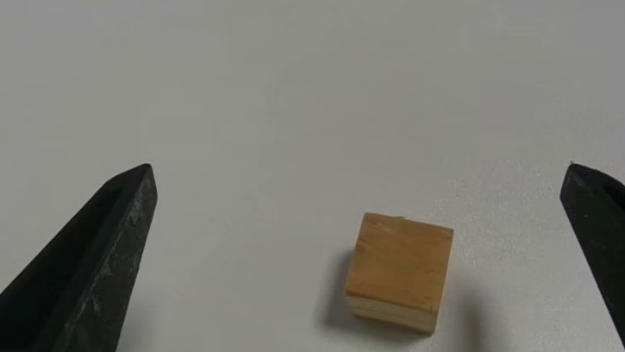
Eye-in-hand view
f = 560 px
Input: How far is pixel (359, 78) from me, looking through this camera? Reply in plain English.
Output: In this image, the depth of pixel (359, 78) is roughly 215 millimeters.
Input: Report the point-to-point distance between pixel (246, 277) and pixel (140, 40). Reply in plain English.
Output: In the real scene, pixel (246, 277) and pixel (140, 40) are separated by 114 millimeters, point to point.
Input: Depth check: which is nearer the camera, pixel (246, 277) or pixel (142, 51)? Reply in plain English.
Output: Checking pixel (246, 277) against pixel (142, 51), the one with less depth is pixel (246, 277).
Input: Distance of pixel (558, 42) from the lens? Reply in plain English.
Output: The camera sees pixel (558, 42) at a depth of 216 millimeters.
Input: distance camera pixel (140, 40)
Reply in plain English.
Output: The picture puts pixel (140, 40) at a depth of 232 millimeters.
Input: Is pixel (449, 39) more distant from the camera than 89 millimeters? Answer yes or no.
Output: Yes.
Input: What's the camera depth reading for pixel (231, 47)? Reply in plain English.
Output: From the lens, pixel (231, 47) is about 227 millimeters away.
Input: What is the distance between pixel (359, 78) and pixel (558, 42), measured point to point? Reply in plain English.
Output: Straight-line distance, pixel (359, 78) to pixel (558, 42): 78 millimeters.
